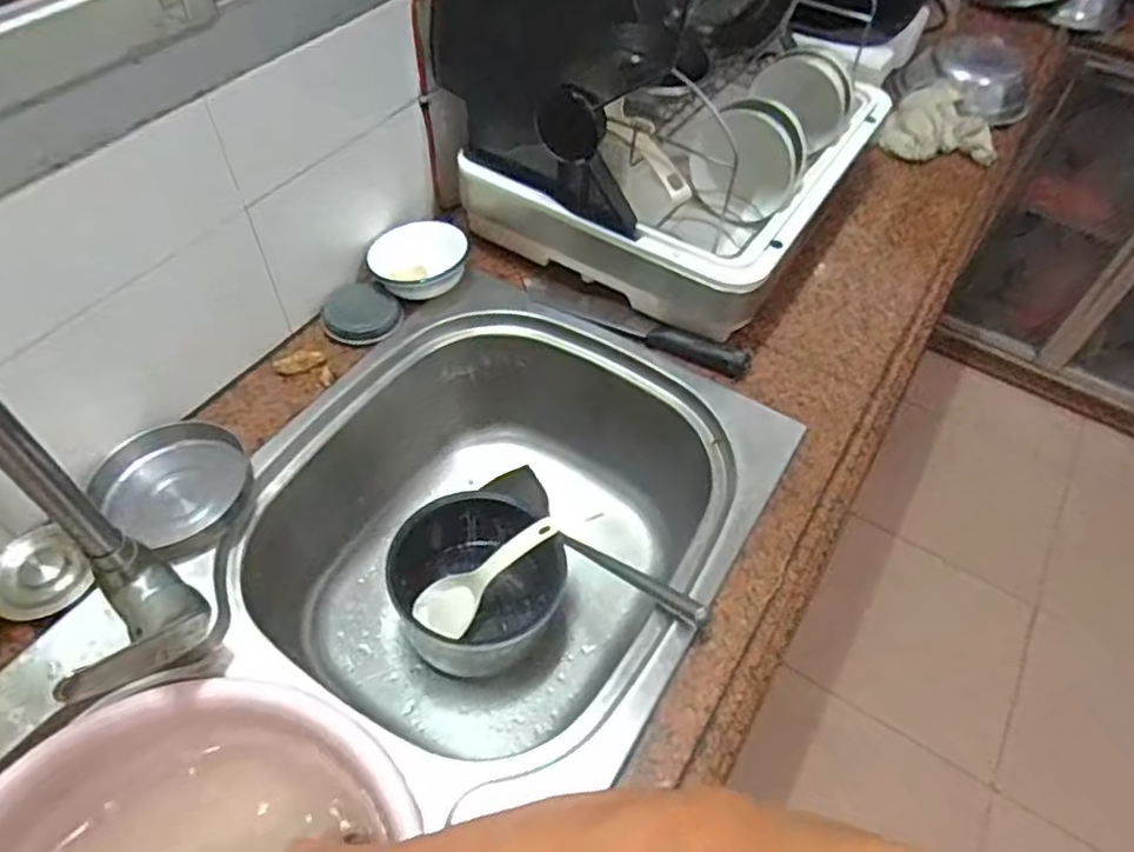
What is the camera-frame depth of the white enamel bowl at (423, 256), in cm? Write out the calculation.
Edge pixels: (365, 257), (467, 257)
True size parallel to the image plane ≈ 11.5 cm
Size in pixels = 467 - 365 = 102 px
Focal length ≈ 720 px
Distance from the camera = focal length × true size / size in pixels = 720 × 11.5 / 102 = 81.2 cm
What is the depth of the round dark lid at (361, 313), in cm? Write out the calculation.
Edge pixels: (319, 313), (403, 313)
True size parallel to the image plane ≈ 9.1 cm
Size in pixels = 403 - 319 = 84 px
Distance from the camera = focal length × true size / size in pixels = 720 × 9.1 / 84 = 78.0 cm
